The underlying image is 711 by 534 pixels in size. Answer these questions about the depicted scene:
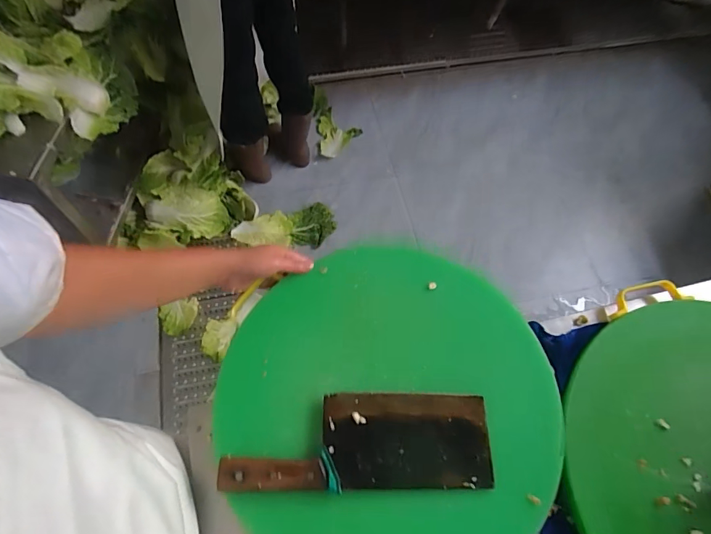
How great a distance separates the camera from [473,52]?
205.5 cm

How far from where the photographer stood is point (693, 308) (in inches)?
22.86

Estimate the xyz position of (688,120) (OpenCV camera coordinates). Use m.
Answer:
(1.256, -0.552, 1.615)

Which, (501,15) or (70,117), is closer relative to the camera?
(70,117)

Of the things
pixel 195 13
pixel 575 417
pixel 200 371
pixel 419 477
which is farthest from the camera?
pixel 200 371

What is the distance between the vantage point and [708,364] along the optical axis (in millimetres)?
537

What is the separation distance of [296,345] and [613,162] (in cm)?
157.4

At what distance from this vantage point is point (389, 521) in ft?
1.506

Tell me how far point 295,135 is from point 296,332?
4.206ft

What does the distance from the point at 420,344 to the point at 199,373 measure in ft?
3.459

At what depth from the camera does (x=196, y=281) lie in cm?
50.9

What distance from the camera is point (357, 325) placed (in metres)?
0.557

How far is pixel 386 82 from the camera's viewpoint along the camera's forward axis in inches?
78.32

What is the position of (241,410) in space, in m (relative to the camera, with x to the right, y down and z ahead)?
(-0.130, 0.164, 0.483)

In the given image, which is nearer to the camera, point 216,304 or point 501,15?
point 216,304

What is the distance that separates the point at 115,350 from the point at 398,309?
1.145 meters

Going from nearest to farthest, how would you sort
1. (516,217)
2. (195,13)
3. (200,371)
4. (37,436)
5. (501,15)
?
(37,436) < (195,13) < (200,371) < (516,217) < (501,15)

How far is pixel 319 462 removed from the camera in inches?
18.02

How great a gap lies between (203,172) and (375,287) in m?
1.211

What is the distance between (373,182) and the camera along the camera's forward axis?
5.680ft

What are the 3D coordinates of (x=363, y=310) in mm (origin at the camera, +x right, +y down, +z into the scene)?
(11, 58, 567)

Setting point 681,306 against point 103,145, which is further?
point 103,145

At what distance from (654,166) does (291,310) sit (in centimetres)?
161.8
